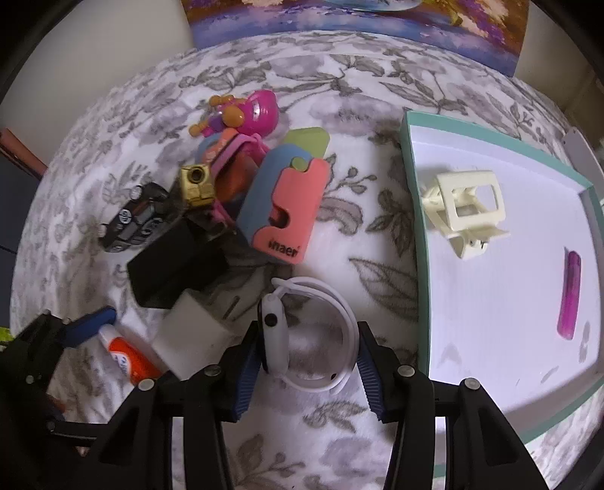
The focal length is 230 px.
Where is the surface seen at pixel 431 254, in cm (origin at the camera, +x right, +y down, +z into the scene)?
(7.7, -0.7, 12.8)

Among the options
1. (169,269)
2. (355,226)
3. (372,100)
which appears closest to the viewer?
(169,269)

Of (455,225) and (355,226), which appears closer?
(455,225)

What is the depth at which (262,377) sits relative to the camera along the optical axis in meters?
0.12

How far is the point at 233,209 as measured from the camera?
0.443 feet

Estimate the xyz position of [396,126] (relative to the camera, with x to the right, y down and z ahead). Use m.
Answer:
(0.074, -0.114, 0.155)

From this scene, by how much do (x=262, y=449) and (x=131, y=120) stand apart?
0.42 meters

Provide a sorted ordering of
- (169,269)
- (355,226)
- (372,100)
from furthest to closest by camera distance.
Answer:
1. (372,100)
2. (355,226)
3. (169,269)

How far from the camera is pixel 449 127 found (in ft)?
0.41

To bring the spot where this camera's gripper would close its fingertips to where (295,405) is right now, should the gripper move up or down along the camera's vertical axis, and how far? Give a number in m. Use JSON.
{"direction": "down", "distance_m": 0.045}

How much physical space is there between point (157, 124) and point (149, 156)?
0.05 meters

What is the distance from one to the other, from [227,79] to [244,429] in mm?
322

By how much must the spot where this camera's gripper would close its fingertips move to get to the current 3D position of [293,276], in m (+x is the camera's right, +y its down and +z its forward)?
(-0.009, -0.030, 0.008)

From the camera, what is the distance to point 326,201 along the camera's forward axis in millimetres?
146

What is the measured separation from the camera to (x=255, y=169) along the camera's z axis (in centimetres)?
14.4

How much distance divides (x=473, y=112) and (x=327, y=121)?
0.17m

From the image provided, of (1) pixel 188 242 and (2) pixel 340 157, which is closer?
(1) pixel 188 242

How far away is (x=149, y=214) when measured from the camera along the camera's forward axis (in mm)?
137

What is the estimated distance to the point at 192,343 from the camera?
0.350 ft

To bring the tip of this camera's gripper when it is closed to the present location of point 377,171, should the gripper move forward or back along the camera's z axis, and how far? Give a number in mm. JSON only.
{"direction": "forward", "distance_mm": 19}

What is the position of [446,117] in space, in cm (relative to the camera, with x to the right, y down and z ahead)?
(10.0, -10.6, 11.8)

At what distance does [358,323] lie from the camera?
4.35 inches

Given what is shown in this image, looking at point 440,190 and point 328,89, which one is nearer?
point 440,190

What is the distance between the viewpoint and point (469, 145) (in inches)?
5.35

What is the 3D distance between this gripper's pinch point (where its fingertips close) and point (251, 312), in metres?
0.04

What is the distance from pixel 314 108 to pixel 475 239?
163 millimetres

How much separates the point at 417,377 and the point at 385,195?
11.5cm
